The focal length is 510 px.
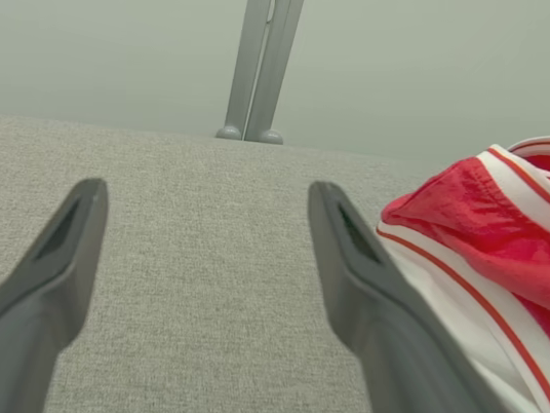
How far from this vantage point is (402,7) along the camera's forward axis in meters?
0.71

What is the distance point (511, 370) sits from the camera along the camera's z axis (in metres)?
0.24

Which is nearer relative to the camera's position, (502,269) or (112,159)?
(502,269)

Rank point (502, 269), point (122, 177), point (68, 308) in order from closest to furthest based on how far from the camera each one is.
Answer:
point (68, 308)
point (502, 269)
point (122, 177)

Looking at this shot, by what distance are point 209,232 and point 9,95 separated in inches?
20.85

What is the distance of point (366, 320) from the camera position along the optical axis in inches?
3.19

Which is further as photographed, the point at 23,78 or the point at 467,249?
the point at 23,78

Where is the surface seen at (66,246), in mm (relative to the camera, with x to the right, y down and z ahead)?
(-36, 7, 82)

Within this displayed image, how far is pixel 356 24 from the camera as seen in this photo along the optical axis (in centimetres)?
71.6

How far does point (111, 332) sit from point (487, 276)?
0.18 m

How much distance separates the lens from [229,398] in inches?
9.11

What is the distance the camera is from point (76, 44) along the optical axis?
656 millimetres

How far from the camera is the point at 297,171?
1.397ft

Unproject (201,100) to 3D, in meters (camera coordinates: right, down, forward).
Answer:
(-0.111, -0.161, 0.739)

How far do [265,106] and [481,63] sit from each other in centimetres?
32.5

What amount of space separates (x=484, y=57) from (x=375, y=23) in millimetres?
180

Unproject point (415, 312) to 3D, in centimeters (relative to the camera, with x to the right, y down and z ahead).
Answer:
(2.0, 1.5, 7.8)

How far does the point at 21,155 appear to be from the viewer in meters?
0.35

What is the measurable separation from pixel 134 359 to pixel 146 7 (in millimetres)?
550

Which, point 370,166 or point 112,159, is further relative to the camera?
point 370,166

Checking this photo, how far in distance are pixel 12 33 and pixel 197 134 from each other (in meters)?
0.30

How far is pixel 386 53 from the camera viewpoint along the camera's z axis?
0.75m

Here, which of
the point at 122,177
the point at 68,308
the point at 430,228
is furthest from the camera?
the point at 122,177
